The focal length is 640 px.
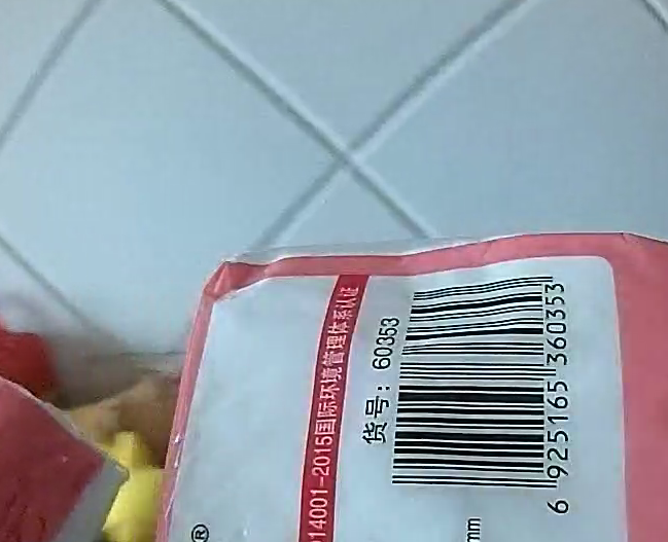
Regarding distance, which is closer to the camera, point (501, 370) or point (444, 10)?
point (501, 370)

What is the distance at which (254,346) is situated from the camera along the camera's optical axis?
0.098m

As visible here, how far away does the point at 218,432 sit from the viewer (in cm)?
9.1

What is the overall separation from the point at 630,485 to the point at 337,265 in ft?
0.187

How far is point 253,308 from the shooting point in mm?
103

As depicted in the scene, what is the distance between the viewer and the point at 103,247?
0.863 m

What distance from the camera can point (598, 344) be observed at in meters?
0.084

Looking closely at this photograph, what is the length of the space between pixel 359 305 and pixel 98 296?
85.8 cm

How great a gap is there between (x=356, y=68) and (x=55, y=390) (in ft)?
2.063

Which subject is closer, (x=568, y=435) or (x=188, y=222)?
(x=568, y=435)

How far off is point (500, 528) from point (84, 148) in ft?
2.850

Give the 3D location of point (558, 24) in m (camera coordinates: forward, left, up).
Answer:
(0.707, -0.254, 0.316)

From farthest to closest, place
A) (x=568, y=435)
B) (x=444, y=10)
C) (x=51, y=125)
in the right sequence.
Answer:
(x=51, y=125)
(x=444, y=10)
(x=568, y=435)

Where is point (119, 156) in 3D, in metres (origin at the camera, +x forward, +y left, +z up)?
(0.827, 0.292, 0.165)

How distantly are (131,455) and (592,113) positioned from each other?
675mm

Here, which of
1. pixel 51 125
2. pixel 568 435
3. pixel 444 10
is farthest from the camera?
pixel 51 125

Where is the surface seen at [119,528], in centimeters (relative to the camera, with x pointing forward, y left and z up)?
(59.8, 23.2, -25.1)

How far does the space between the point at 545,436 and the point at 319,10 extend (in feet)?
2.475

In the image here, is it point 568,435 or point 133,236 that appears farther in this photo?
point 133,236

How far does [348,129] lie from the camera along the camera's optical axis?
30.70 inches

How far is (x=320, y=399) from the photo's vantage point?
90 millimetres

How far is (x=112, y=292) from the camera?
879 mm

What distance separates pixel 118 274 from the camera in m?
0.870
